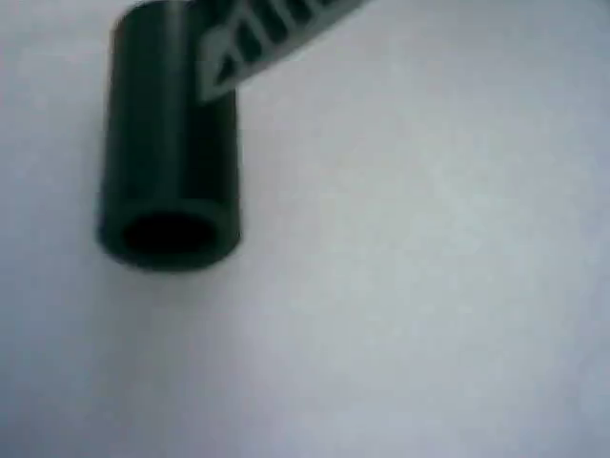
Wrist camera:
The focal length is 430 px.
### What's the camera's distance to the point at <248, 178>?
16.1 cm

